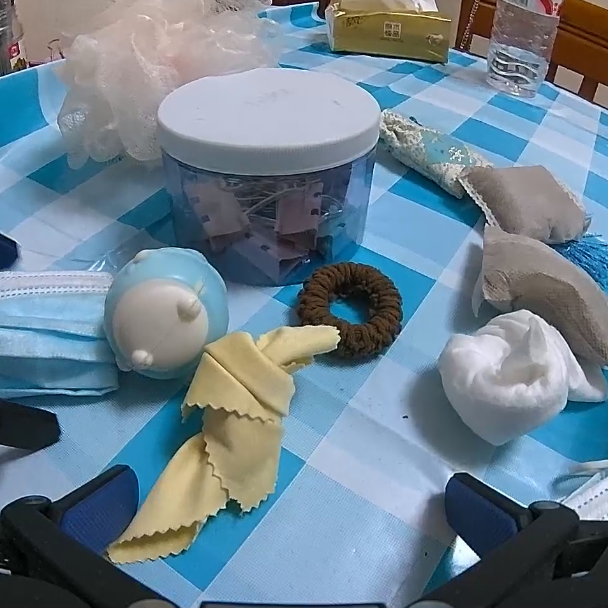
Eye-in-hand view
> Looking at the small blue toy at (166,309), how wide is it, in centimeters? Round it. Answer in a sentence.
To grasp the small blue toy at (166,309), the gripper must open about 4 centimeters.
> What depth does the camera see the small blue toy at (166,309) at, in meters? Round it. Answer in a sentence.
The depth of the small blue toy at (166,309) is 0.15 meters.
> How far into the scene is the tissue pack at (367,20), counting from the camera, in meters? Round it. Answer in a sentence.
The range from the camera to the tissue pack at (367,20) is 0.41 meters.
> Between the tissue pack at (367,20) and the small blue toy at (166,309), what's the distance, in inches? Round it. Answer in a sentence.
The segment joining the tissue pack at (367,20) and the small blue toy at (166,309) has a length of 18 inches.
